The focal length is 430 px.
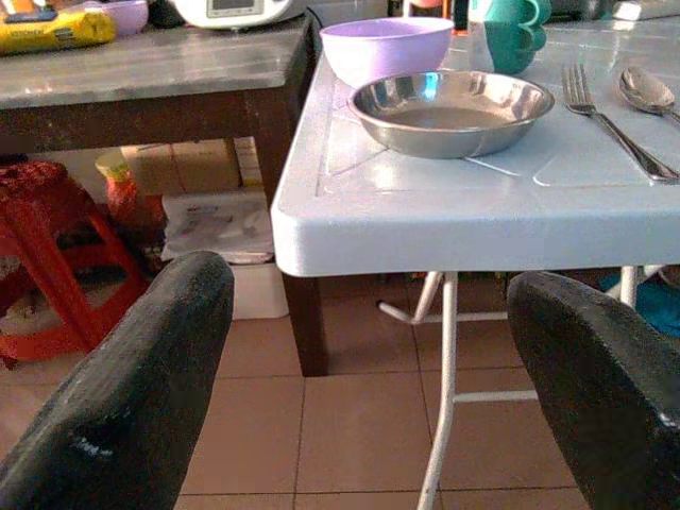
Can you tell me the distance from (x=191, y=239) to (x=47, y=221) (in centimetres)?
30.4

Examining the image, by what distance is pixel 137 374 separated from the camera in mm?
60

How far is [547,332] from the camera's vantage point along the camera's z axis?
0.085 metres

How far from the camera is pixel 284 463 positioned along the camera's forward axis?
87.3 cm

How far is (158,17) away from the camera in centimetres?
104.7

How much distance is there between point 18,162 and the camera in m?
1.103

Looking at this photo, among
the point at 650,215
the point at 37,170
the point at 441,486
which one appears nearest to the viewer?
the point at 650,215

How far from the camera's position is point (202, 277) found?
8.5 centimetres

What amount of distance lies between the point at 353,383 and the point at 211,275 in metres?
0.962

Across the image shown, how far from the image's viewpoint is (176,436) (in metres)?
0.071

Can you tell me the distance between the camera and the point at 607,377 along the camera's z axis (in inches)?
2.61

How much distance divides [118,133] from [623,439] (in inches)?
29.14

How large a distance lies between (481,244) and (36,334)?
1.117 metres

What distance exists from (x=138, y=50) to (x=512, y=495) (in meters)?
1.092

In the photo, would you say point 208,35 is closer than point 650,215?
No

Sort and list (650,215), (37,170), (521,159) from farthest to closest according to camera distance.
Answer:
(37,170)
(521,159)
(650,215)

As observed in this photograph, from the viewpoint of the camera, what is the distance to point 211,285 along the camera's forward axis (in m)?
0.086

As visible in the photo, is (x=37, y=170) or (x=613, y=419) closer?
(x=613, y=419)

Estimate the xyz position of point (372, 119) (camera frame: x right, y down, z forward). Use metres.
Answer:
(0.021, -0.097, 0.312)

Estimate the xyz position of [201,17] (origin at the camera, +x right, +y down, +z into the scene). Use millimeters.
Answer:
(-291, -485, 880)

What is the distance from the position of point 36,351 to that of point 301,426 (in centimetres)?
67.6

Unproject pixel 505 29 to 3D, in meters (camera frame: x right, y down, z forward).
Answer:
(0.169, -0.235, 0.449)

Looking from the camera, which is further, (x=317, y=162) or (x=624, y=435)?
(x=317, y=162)
